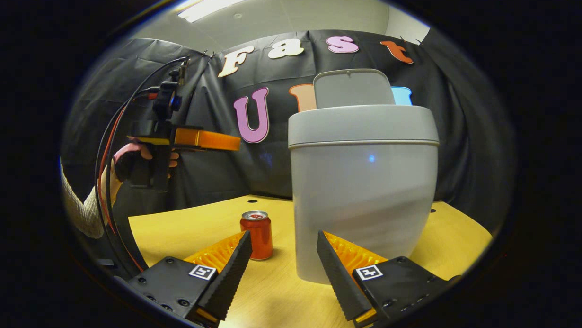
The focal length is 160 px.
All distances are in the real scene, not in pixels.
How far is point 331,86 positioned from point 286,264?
0.46 m

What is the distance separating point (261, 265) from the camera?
22.5 cm

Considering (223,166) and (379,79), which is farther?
(223,166)

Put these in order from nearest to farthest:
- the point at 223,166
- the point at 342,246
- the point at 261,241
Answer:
1. the point at 342,246
2. the point at 261,241
3. the point at 223,166

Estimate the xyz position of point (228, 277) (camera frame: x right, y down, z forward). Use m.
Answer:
(-0.038, 0.079, 0.062)

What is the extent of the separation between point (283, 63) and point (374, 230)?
2.979 ft

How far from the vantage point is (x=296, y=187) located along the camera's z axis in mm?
180

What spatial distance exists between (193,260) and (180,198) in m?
0.87

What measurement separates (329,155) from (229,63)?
3.649ft

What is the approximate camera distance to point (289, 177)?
29.72 inches

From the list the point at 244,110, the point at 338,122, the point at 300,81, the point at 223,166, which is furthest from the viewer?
the point at 223,166

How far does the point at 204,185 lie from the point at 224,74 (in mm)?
837

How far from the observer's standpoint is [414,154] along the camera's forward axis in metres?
0.12

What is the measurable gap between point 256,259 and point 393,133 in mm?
333

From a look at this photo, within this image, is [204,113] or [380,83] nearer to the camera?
[380,83]

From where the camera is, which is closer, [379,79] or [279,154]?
[379,79]

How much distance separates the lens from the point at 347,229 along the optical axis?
15.1cm

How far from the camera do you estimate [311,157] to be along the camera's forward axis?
0.540 ft

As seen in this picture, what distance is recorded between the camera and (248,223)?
249 mm

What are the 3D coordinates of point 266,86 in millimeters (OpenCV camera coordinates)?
(-128, -469, 694)

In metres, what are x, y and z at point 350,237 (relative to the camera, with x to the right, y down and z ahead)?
(0.072, 0.098, 0.150)

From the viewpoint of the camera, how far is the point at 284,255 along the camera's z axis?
27.0 cm

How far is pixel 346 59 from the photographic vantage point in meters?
0.58
